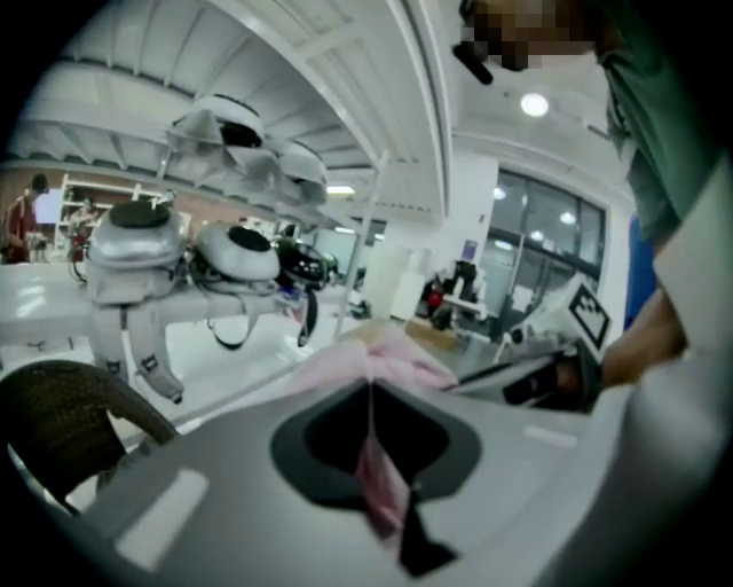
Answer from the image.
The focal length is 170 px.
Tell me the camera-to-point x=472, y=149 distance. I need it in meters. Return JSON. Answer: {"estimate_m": 3.11}
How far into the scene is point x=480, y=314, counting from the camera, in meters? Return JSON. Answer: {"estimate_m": 2.88}
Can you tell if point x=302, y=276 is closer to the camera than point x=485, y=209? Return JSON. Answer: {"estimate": true}
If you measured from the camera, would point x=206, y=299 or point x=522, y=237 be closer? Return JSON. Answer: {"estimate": "point x=206, y=299"}
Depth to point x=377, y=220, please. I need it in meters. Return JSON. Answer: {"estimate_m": 4.47}
